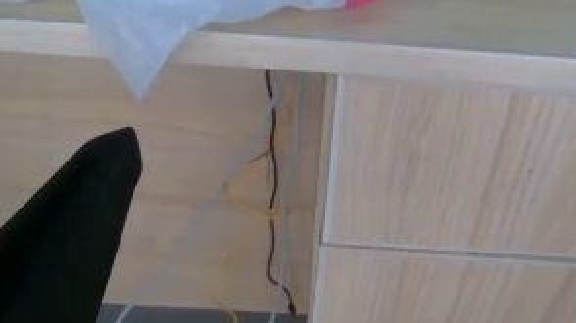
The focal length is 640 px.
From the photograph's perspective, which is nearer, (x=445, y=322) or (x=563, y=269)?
(x=563, y=269)

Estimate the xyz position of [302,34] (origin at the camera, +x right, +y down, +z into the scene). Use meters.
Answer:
(0.008, -0.060, 0.308)

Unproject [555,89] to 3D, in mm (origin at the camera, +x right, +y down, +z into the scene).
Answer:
(134, -36, 314)

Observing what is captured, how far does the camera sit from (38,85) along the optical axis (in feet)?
3.08

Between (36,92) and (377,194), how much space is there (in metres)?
0.71

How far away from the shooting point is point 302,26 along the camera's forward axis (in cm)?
31.4

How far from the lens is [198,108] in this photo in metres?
0.94

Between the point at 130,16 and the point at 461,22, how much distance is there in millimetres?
161

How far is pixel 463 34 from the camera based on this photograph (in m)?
0.32

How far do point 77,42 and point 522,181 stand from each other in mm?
247

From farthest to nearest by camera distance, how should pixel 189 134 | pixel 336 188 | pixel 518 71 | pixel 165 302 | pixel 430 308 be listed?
pixel 165 302, pixel 189 134, pixel 430 308, pixel 336 188, pixel 518 71

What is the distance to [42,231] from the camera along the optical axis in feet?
0.32

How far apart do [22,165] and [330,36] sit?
85.8 cm

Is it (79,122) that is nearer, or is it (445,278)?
(445,278)

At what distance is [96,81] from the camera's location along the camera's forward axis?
924mm

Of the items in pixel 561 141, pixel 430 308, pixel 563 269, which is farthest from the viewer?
pixel 430 308

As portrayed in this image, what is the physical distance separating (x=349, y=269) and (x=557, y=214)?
13.6 cm

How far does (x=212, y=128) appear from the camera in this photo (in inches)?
37.80

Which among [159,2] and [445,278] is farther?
[445,278]

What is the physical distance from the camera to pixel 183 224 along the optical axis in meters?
1.11

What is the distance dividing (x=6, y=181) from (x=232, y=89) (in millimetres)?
427

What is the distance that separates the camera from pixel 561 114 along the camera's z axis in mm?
328

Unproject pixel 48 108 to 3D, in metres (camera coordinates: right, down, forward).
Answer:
(-0.342, -0.075, 0.966)
